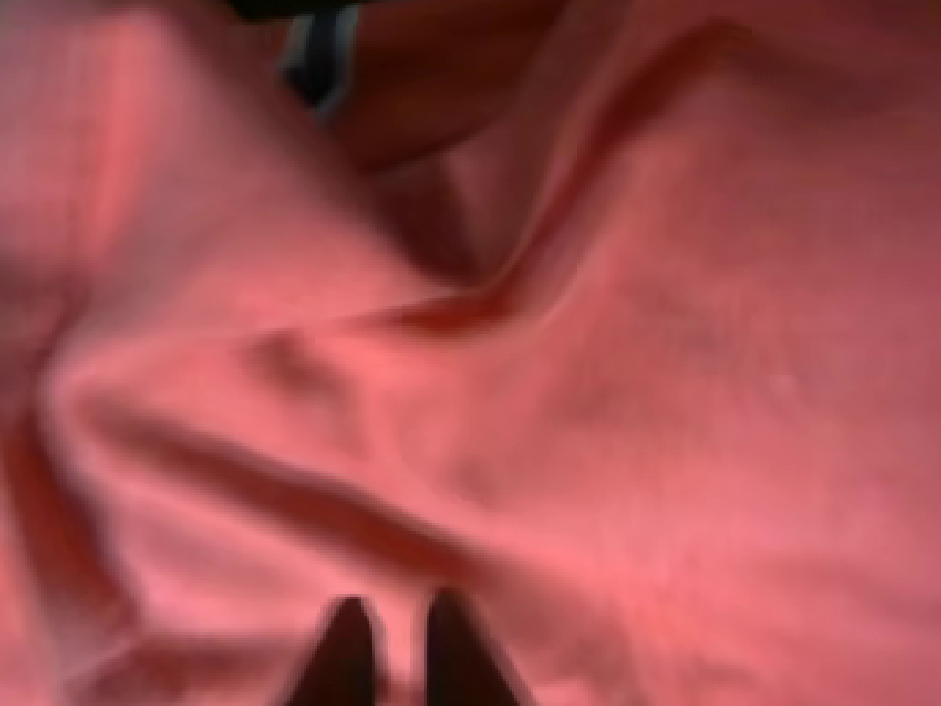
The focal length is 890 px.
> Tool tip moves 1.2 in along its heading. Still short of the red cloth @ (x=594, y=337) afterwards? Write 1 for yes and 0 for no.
1
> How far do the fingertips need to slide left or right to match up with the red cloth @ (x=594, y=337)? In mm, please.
32 mm to the right.
